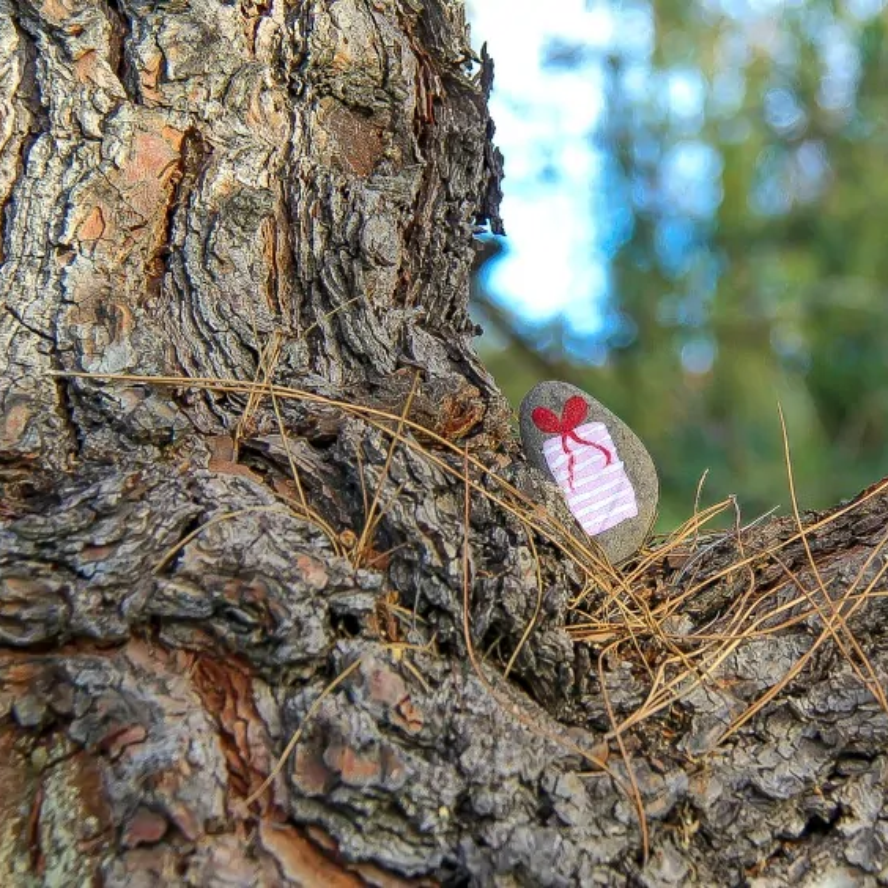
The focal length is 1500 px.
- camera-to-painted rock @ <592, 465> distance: 43.4 cm.
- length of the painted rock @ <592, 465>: 5.5 cm.
